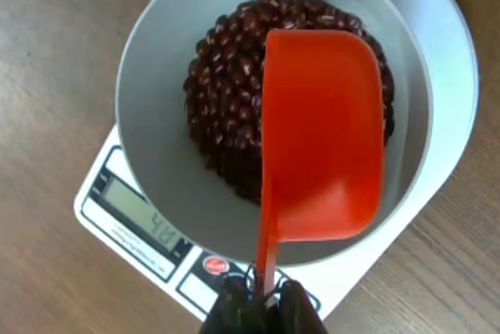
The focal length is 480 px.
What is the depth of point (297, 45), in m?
0.117
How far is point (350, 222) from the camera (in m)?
0.115
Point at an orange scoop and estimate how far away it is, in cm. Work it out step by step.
Location: (323, 116)
Edges: (318, 240), (326, 31)
Size in pixels = √((326 − 318)² + (240 − 31)²) = 209 px
Physical size ≈ 5.2 cm
Depth = focal length × physical size / size in pixels = 480 × 5.2 / 209 = 11.9 cm
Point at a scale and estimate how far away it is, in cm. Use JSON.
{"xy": [185, 269], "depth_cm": 27.3}
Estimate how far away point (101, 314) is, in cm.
31.1
